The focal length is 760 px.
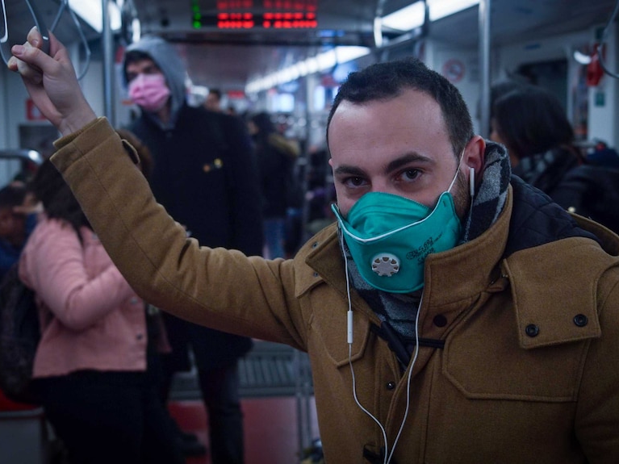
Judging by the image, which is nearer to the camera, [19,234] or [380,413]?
[380,413]

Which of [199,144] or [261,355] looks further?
[261,355]

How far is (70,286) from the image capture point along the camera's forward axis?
257 cm

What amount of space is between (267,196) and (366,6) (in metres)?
4.11

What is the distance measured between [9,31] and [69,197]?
44.8 inches

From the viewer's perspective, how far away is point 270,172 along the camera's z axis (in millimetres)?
8598

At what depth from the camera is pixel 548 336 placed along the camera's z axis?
1303 millimetres

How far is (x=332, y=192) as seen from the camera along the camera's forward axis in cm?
755

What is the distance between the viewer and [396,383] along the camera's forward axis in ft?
4.72

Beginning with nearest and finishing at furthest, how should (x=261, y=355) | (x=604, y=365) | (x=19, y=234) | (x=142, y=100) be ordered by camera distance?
1. (x=604, y=365)
2. (x=142, y=100)
3. (x=19, y=234)
4. (x=261, y=355)

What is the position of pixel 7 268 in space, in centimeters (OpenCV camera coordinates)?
(-158, 19, 397)

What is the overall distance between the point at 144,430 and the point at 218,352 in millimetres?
438

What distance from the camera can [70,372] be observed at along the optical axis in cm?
263

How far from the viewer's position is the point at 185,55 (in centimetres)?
924

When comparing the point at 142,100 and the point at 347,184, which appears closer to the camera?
the point at 347,184

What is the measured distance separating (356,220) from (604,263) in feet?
1.44

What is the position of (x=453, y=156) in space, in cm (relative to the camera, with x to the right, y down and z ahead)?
(27, -14, 145)

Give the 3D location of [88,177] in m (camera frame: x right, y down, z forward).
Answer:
(-0.45, -0.11, 1.53)

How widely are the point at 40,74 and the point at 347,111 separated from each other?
612mm

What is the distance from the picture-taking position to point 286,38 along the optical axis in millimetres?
4827

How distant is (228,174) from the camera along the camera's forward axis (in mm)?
3375

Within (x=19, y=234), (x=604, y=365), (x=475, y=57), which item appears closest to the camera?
(x=604, y=365)

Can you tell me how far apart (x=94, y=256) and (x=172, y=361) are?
0.90 metres
